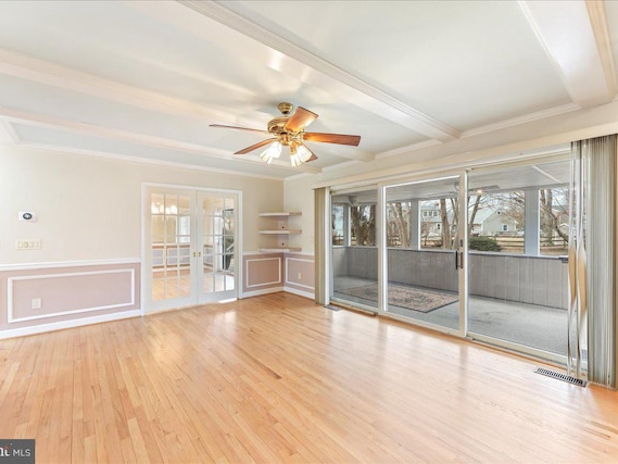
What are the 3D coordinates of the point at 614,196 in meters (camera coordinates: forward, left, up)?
(2.34, -2.57, 0.30)

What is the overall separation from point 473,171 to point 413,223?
1433 millimetres

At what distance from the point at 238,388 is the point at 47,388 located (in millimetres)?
1641

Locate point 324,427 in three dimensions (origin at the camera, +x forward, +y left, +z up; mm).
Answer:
(1908, -104, -1349)

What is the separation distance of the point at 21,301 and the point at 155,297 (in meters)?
1.59

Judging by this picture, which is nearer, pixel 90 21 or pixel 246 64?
pixel 90 21

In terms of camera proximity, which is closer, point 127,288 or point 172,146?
point 172,146

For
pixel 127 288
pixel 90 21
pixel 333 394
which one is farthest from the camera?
pixel 127 288

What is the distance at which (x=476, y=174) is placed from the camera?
3.44 m

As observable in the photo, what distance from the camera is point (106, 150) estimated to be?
13.1ft

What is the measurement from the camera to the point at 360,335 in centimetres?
361

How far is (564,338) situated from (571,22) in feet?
11.0

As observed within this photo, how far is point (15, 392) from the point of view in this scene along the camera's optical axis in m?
2.29

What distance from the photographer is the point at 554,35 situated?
154 cm

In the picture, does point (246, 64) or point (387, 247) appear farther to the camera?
point (387, 247)

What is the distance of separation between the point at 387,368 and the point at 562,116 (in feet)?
9.66

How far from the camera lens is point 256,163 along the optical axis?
15.2 feet

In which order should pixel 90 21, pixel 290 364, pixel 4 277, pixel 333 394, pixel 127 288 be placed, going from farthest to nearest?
pixel 127 288 > pixel 4 277 > pixel 290 364 > pixel 333 394 > pixel 90 21

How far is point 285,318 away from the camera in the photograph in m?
4.27

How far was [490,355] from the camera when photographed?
2.98m

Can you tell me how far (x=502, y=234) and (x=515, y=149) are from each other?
1.43 m

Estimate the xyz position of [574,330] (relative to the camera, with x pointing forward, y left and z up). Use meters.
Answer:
(2.52, -2.40, -0.89)

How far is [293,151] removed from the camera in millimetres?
2798
